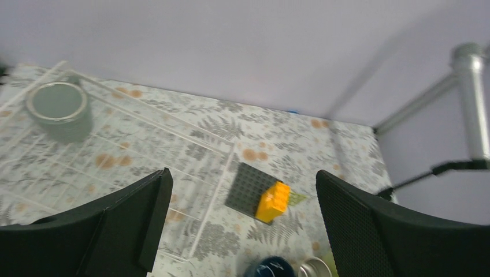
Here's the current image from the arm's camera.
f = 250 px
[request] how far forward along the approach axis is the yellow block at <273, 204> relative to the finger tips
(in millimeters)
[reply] 156
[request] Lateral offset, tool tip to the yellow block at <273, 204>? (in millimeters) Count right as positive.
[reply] +59
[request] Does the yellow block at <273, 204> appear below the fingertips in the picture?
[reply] yes
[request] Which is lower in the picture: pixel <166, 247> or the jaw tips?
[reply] pixel <166, 247>
